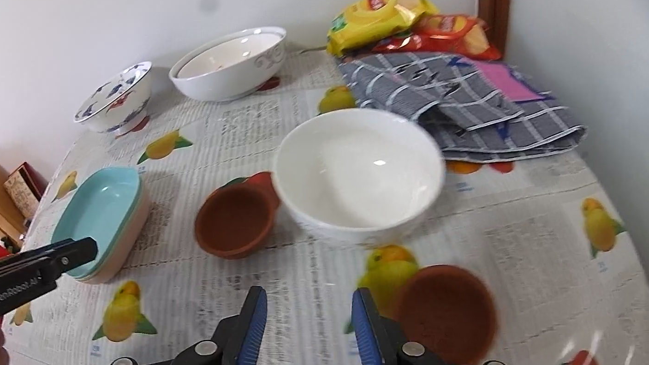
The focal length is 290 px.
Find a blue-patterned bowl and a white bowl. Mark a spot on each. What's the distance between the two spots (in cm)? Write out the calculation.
Blue-patterned bowl: pixel (117, 98), depth ≈ 34.1 cm
White bowl: pixel (360, 176), depth ≈ 24.0 cm
Gap in the image plane ≈ 37.9 cm
Depth gap = 34.1 - 24.0 = 10.1 cm
Total distance = √(gap in the image plane² + depth gap²) = √(37.9² + 10.1²) = 39.2 cm
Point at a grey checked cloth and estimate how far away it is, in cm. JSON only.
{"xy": [461, 107], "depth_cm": 25.9}
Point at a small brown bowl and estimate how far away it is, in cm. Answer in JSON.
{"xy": [447, 315], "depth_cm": 16.2}
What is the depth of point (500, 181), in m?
0.23
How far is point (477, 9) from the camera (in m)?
0.40
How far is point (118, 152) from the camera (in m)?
0.39
